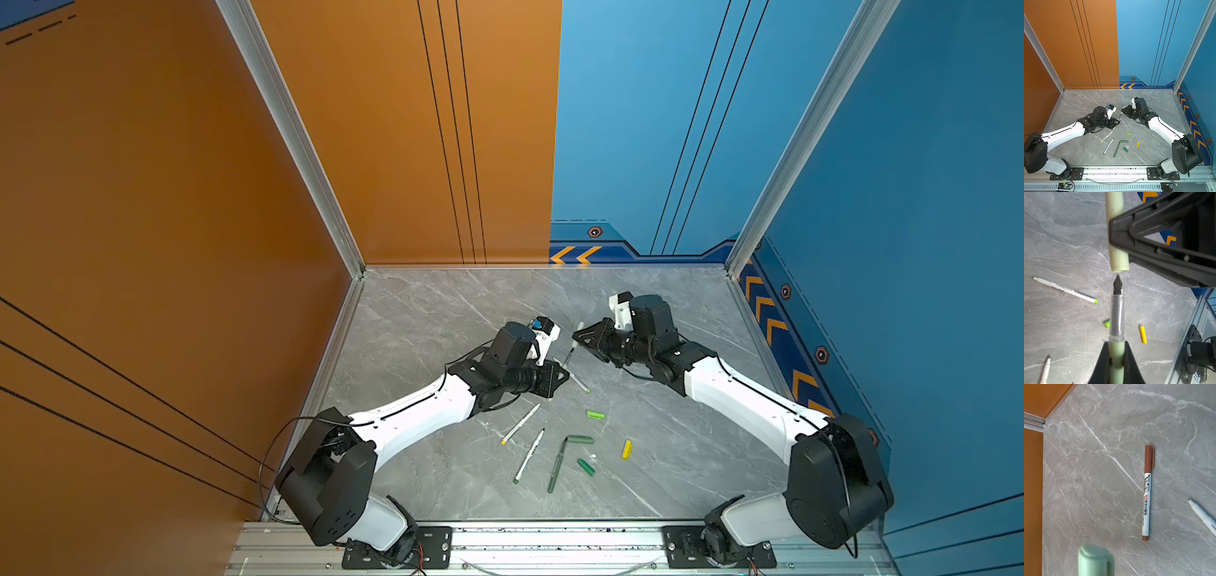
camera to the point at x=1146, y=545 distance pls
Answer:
29.2 centimetres.
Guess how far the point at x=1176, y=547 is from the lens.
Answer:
25.6 centimetres.
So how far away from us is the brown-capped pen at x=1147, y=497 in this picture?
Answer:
29.1 centimetres.
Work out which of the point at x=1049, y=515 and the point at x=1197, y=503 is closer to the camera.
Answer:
The point at x=1197, y=503.
